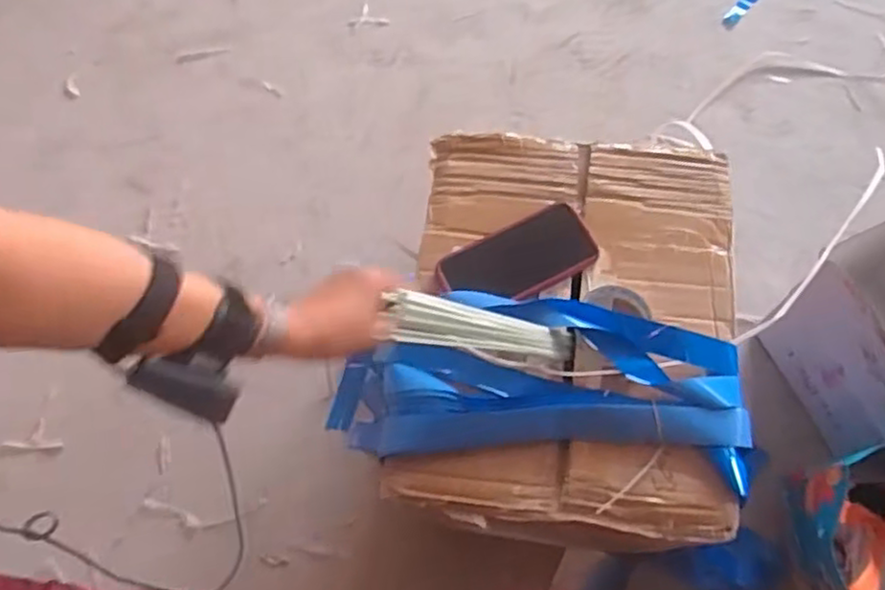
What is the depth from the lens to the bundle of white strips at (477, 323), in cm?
62.1
